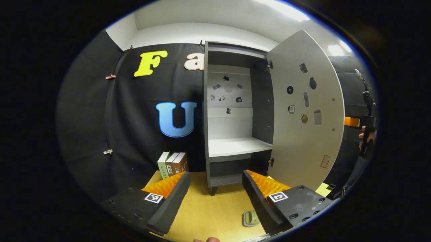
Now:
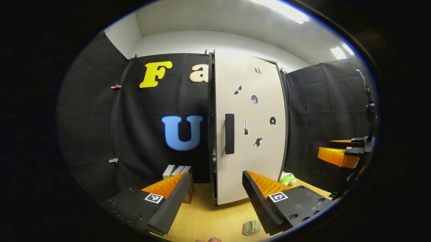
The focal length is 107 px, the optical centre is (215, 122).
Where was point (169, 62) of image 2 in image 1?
[165, 51]
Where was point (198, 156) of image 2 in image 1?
[193, 142]
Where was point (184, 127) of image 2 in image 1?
[178, 113]
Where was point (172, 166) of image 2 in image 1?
[167, 154]
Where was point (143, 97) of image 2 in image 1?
[137, 86]
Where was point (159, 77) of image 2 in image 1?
[154, 66]
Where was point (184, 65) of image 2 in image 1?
[179, 54]
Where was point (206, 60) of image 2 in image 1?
[201, 49]
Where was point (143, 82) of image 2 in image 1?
[138, 71]
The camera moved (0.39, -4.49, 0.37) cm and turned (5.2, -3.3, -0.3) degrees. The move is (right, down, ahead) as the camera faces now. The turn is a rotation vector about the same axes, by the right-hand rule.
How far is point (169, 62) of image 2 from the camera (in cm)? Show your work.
In image 1: (165, 51)
Lens distortion: too large to triangulate
Depth ~ 79.9 cm
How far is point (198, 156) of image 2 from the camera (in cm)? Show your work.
In image 1: (193, 142)
Lens distortion: too large to triangulate
Depth ~ 82.8 cm
